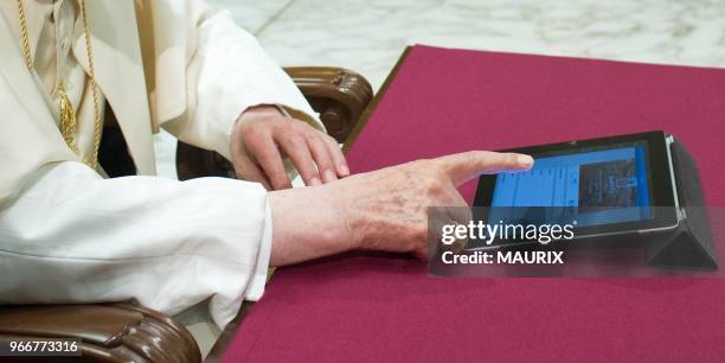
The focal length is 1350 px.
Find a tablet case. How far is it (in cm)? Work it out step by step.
Position in the image: (692, 224)
Opposite edges: (681, 142), (684, 267)
Size in the image = √((684 - 681)² + (267 - 142)²) = 125 px
Real size ≈ 12.8 cm
Depth = focal length · real size / size in the image = 1350 · 12.8 / 125 = 138.2 cm
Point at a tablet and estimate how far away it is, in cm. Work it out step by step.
Position in the image: (588, 186)
Opposite edges: (476, 196), (673, 179)
Size in the image = √((673 - 476)² + (196 - 179)²) = 198 px
Real size ≈ 21.2 cm
Depth = focal length · real size / size in the image = 1350 · 21.2 / 198 = 144.5 cm
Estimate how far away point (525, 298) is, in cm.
138.7
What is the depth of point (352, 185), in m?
1.479
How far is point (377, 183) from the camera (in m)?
1.478
